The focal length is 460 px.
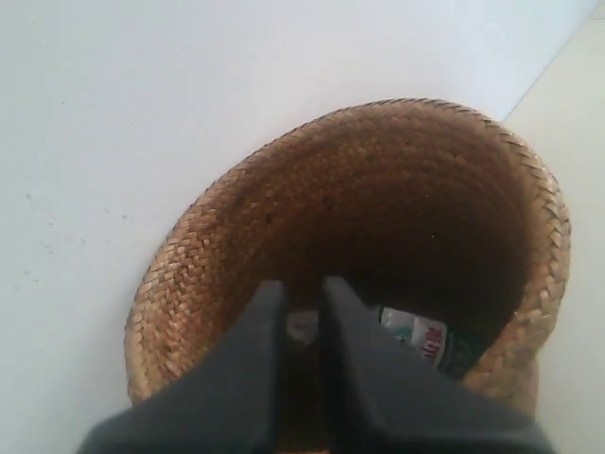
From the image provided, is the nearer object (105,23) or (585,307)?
(105,23)

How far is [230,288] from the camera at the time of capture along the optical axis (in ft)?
1.26

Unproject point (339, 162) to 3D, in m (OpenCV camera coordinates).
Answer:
(0.033, -0.037, 0.388)

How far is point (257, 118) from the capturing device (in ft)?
1.25

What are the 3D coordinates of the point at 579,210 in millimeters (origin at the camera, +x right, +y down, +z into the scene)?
(288, 5, 486)

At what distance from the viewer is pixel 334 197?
0.41 m

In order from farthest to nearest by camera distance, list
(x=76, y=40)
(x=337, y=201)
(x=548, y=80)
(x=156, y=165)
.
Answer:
(x=548, y=80) → (x=337, y=201) → (x=156, y=165) → (x=76, y=40)

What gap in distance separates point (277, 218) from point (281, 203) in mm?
14

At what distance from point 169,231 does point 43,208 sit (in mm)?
91

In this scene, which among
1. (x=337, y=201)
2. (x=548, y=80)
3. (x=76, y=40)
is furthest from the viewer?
(x=548, y=80)

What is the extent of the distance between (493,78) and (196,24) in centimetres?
40.8

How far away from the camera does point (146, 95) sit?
0.32 m

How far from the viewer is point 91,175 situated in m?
0.31

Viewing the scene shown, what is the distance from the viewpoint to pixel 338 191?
0.41 meters

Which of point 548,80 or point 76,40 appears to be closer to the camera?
point 76,40

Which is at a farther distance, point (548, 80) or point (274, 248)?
point (548, 80)

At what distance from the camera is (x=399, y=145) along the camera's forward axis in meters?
0.35

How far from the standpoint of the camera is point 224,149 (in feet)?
1.22

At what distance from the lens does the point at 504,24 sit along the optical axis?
1.848 ft

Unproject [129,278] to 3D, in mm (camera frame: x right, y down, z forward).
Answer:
(-128, 54, 350)

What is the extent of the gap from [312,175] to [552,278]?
0.749 ft

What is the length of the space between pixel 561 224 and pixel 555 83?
1.678 ft
